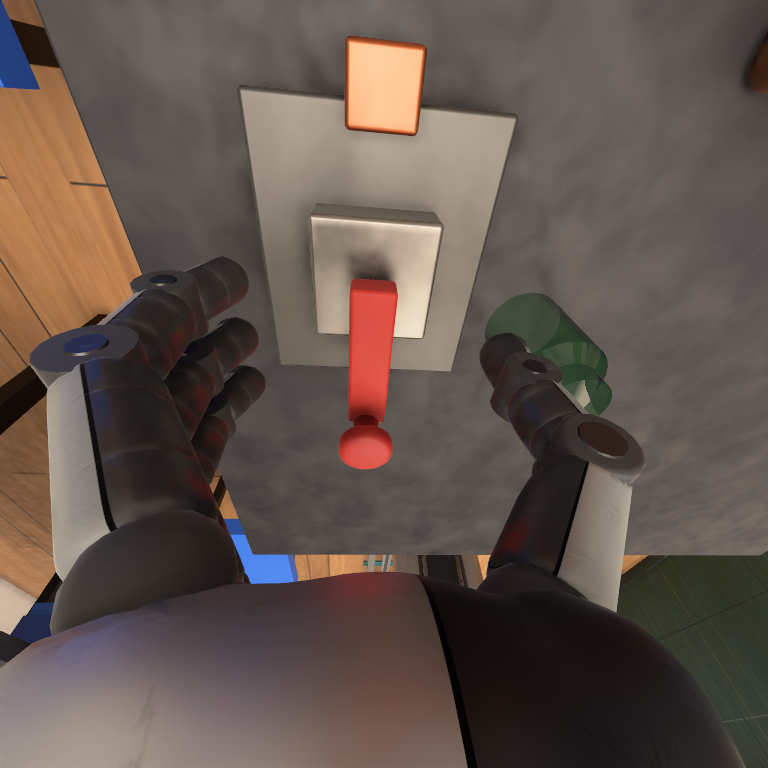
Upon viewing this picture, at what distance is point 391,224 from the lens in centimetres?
13.4

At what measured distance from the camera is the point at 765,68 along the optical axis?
0.130 m

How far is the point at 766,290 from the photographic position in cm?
20.4

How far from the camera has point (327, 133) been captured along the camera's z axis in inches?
5.20

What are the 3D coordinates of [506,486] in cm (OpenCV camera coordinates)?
(12.4, 10.4, 33.4)

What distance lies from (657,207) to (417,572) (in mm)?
849

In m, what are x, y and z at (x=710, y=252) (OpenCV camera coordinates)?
(0.186, -0.075, 0.188)

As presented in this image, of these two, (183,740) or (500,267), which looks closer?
(183,740)

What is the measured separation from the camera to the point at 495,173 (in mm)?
143

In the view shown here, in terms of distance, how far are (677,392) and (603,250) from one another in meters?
0.152

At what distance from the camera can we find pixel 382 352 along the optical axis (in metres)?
0.152

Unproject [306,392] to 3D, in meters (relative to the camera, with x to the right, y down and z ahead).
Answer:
(-0.058, 0.006, 0.245)

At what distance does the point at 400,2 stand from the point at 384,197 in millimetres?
65

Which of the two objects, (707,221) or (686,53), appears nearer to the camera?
(686,53)

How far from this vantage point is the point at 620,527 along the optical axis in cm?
7.1

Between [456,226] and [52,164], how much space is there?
1109 mm

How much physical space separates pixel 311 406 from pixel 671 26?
0.864 feet

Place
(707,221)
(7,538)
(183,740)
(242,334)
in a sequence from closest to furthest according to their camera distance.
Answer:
1. (183,740)
2. (242,334)
3. (707,221)
4. (7,538)

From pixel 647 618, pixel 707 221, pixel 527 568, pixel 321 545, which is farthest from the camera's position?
pixel 647 618

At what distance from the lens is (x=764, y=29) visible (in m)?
0.131

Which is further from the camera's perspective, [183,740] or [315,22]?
[315,22]

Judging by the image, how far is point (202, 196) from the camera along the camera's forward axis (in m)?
0.162

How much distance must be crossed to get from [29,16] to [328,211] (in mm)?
1026
